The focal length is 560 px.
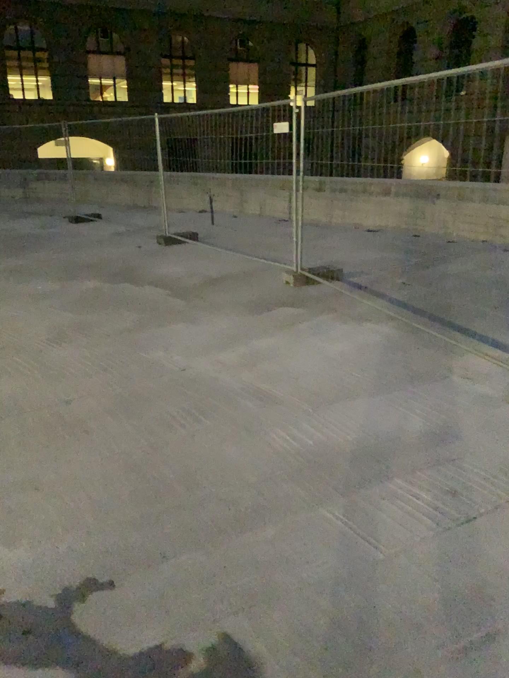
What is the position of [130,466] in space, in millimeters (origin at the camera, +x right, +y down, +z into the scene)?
(-611, 667, 2789)

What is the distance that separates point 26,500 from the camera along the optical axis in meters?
2.51

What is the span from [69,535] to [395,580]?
1282 millimetres

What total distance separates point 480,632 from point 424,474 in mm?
933

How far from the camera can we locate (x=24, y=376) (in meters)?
3.91

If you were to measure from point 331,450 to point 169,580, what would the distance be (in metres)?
1.18

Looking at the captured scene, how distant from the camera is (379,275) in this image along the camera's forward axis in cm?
489

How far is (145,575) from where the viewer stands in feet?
6.77

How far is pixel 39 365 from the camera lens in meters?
4.10

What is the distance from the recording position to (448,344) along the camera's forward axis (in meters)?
4.45

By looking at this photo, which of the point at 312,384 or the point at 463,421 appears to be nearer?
the point at 463,421

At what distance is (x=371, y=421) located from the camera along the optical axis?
3.24 metres

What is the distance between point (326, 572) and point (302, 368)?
2.05 meters

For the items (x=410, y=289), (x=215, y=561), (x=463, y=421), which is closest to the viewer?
(x=215, y=561)

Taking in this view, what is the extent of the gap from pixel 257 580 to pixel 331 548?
335 millimetres

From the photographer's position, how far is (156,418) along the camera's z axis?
3.29 metres

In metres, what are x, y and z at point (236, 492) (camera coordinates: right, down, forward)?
(-0.08, 0.73, 2.57)

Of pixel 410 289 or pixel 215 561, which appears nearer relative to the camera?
pixel 215 561

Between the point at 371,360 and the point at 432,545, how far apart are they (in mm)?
2049

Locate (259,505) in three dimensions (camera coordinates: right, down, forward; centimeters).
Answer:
(3, 76, 247)

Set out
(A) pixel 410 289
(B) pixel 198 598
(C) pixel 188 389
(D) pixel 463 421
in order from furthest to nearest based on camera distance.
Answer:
1. (A) pixel 410 289
2. (C) pixel 188 389
3. (D) pixel 463 421
4. (B) pixel 198 598

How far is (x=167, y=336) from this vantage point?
185 inches
